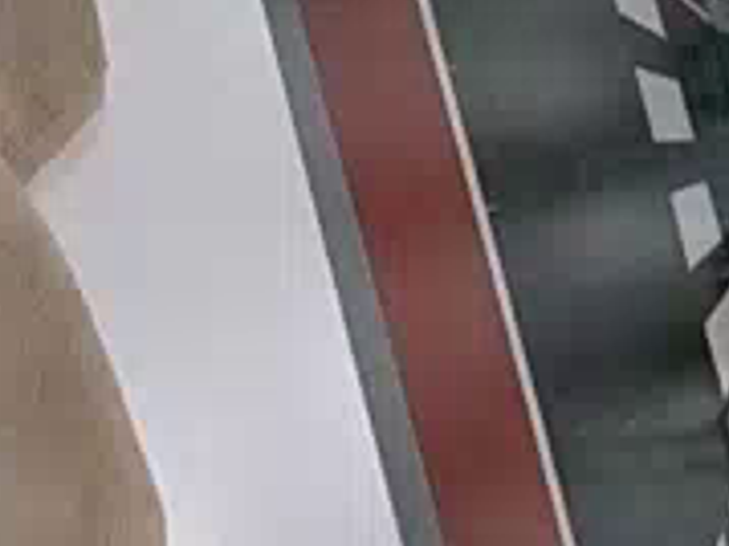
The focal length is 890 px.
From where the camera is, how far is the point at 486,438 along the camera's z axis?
9.154 ft

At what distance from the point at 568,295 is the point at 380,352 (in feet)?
5.74

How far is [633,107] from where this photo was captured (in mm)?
6004

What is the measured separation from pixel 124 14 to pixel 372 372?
6.060ft

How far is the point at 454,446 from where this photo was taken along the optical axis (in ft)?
8.42

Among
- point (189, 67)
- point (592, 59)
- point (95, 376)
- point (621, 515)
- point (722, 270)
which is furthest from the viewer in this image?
point (722, 270)

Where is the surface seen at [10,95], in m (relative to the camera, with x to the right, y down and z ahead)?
(-0.146, -0.073, 0.352)

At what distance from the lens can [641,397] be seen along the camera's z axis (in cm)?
444.8

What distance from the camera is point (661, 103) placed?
22.634 ft

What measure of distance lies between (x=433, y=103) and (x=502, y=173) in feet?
1.89

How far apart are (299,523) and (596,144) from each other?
4.69 meters

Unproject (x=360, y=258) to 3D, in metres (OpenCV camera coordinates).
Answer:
(-0.015, -0.039, 2.347)

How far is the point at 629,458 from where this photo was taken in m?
4.03

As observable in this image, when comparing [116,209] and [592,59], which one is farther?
[592,59]

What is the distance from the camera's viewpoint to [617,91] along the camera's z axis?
562.7 cm

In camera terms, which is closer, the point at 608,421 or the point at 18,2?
the point at 18,2

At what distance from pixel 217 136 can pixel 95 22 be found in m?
0.12

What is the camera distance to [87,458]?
12.58 inches

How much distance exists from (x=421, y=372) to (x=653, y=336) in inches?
112.38

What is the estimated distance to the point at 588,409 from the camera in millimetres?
3712

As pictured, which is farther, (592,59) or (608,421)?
(592,59)

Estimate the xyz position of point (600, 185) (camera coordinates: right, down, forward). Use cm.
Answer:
(124.0, -46.7, 476.0)

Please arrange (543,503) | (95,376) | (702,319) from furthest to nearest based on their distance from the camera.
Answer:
1. (702,319)
2. (543,503)
3. (95,376)
